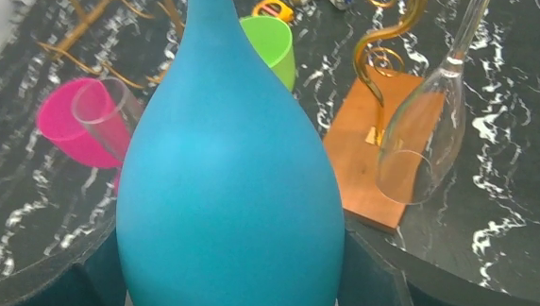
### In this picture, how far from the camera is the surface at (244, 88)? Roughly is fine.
around 4 in

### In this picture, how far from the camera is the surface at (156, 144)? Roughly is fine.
around 4 in

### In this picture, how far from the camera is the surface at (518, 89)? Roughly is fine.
around 21 in

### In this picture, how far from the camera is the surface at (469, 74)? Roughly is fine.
around 22 in

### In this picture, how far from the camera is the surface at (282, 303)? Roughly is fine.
around 4 in

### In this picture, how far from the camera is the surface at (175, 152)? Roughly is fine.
around 4 in

